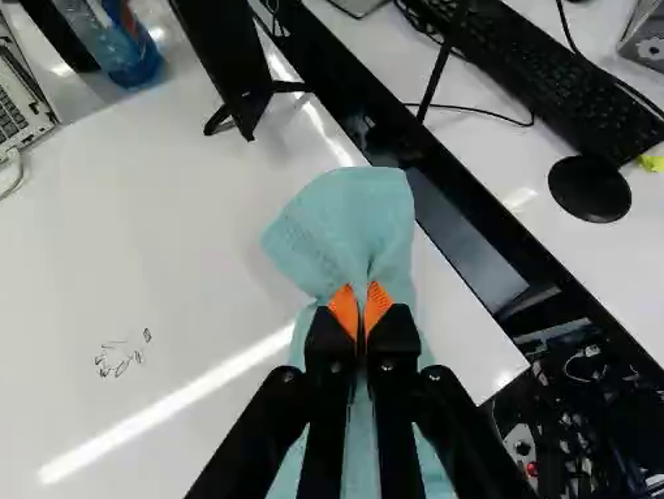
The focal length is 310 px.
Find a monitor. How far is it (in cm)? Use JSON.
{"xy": [210, 22], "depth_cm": 24.5}
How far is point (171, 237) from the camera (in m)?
0.346
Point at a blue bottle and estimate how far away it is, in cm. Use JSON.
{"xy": [106, 34], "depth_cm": 38.4}
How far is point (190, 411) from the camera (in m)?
0.275
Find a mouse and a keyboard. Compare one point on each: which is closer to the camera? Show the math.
Mouse: at (590, 189), depth ≈ 35.0 cm
Keyboard: at (529, 61), depth ≈ 40.3 cm
Compare the depths: 35.0 < 40.3
Closer to the camera: mouse
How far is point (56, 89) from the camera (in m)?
0.448
